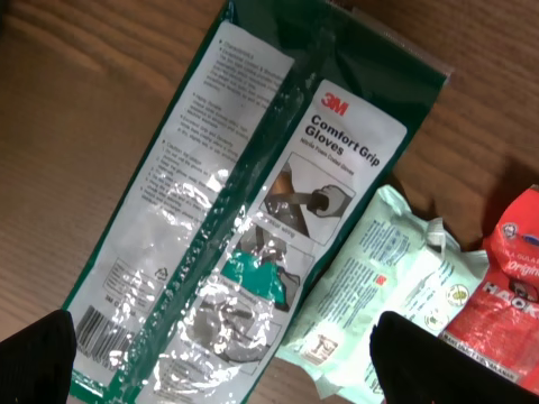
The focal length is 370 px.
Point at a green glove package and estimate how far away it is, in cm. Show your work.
Position in the image: (305, 95)
Opposite edges: (142, 160), (319, 271)
Span in the image = √((319 - 142)² + (271 - 160)²) = 209 px
True span ≈ 12.8 cm
Distance = focal length · true span / span in the image = 370 · 12.8 / 209 = 22.7 cm
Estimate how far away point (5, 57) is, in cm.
23.1
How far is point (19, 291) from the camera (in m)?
0.25
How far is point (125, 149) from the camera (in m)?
0.23
